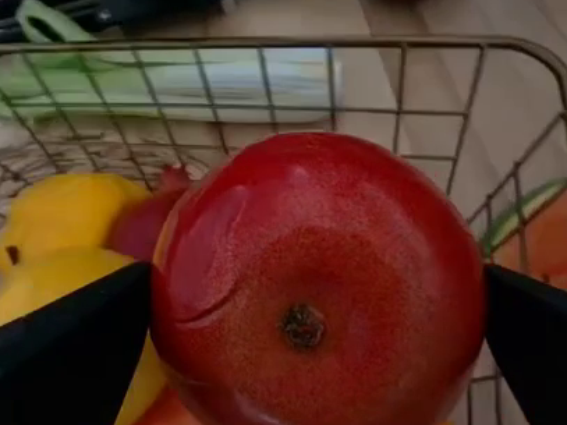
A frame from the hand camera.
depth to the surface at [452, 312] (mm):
96
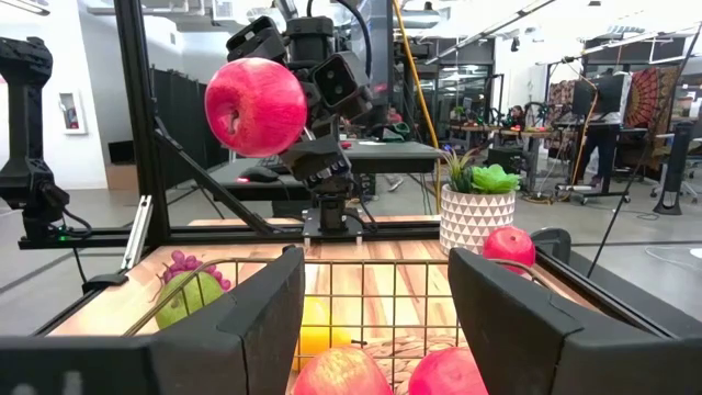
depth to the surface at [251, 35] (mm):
357
